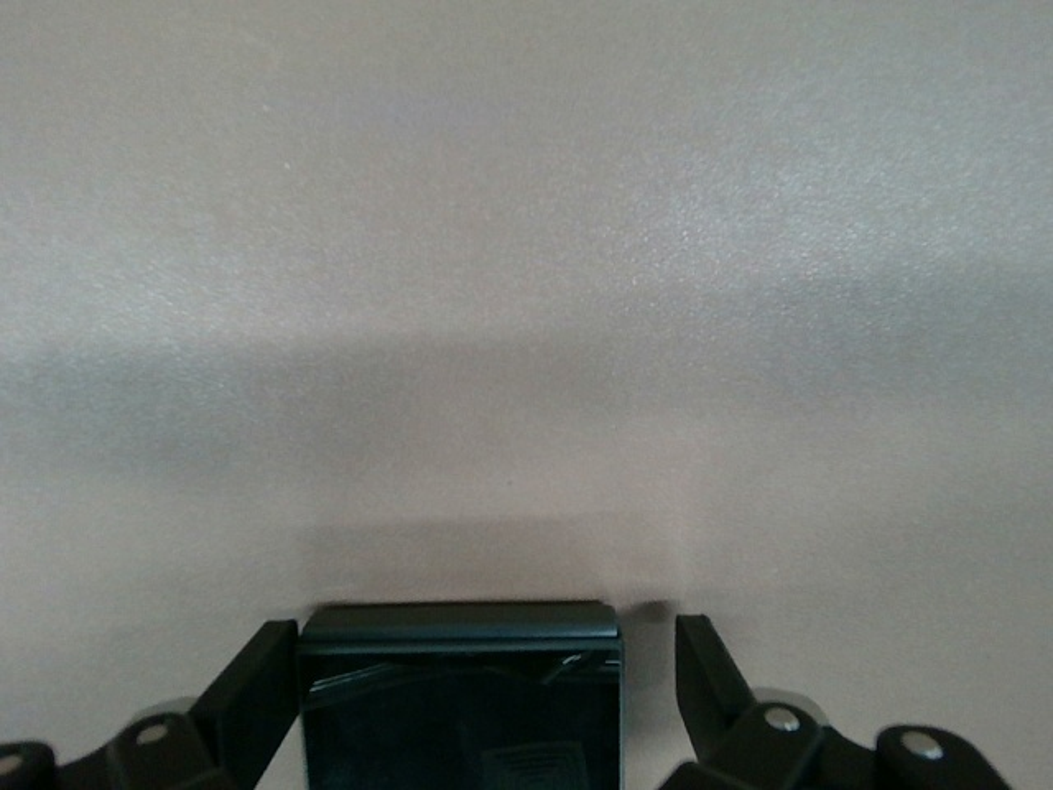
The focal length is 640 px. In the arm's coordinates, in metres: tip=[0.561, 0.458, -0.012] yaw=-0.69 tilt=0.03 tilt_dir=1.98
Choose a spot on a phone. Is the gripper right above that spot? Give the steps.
Phone: pixel (459, 698)
Where the gripper would land: (488, 629)
Error right in the picture ≈ -0.004 m
Error up in the picture ≈ -0.003 m
Picture right, in the arm's axes = (cos(yaw), sin(yaw)) = (cos(-0.69), sin(-0.69)) = (0.771, -0.637)
Picture up, in the arm's axes = (-sin(yaw), cos(yaw)) = (0.637, 0.771)
Move = error right · picture right + error up · picture up = -0.004 · (0.771, -0.637) + (-0.003) · (0.637, 0.771) = (-0.005, 0.000) m
Goal = tip + move = (0.561, 0.458) + (-0.005, 0.000) = (0.556, 0.458) m
Length of the move = √((-0.005)² + 0.000²) = 0.005 m
Lined up (within 0.02 m)? 0.005 < 0.02, so yes
